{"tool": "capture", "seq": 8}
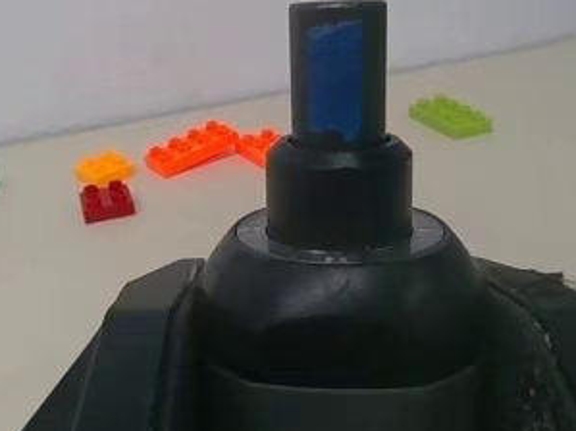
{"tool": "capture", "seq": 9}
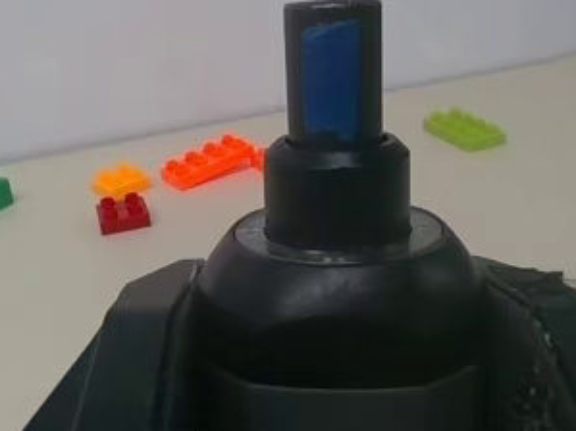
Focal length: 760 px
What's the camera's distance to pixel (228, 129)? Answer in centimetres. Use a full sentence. The z-distance from the camera to pixel (228, 129) is 62.6 cm.
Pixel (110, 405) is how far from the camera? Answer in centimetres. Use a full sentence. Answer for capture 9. The image puts pixel (110, 405) at a depth of 6.7 cm.
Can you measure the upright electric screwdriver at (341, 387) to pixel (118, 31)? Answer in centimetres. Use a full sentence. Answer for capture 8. The 3D distance between the upright electric screwdriver at (341, 387) and pixel (118, 31) comes to 56.1 cm.
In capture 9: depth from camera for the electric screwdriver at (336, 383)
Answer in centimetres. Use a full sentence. From where the picture was taken, the electric screwdriver at (336, 383) is about 7.9 cm away.
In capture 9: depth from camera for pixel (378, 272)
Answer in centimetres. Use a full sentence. The camera sees pixel (378, 272) at a depth of 8.0 cm.
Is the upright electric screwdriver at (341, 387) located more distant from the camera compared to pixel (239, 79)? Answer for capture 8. no
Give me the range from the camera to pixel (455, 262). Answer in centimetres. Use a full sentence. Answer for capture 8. Pixel (455, 262) lies at roughly 8.3 cm from the camera.
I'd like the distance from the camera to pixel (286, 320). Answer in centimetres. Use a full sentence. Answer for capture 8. Along the camera's viewing axis, pixel (286, 320) is 7.8 cm out.
